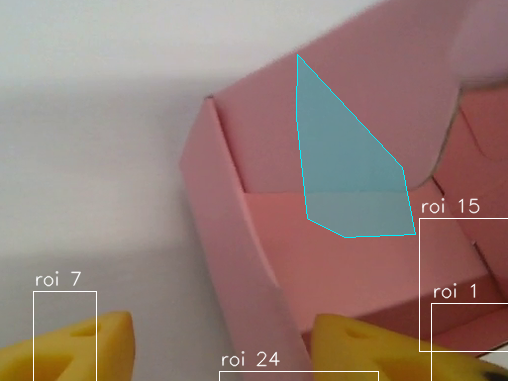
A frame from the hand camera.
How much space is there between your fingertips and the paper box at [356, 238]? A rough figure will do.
About 12 cm.
